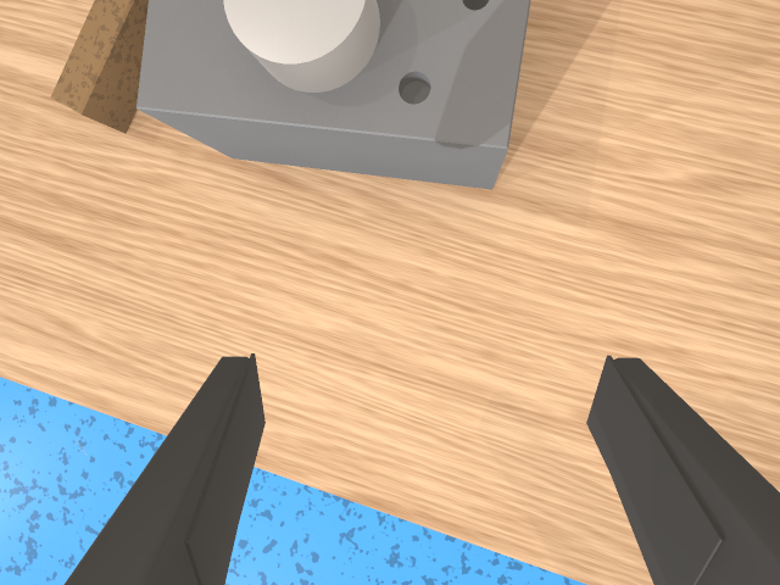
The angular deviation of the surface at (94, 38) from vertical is 90 deg.
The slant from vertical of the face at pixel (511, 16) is 90 deg.
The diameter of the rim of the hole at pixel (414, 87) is 8 millimeters.
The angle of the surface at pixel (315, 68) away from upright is 0 deg.
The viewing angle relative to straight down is 8 deg.
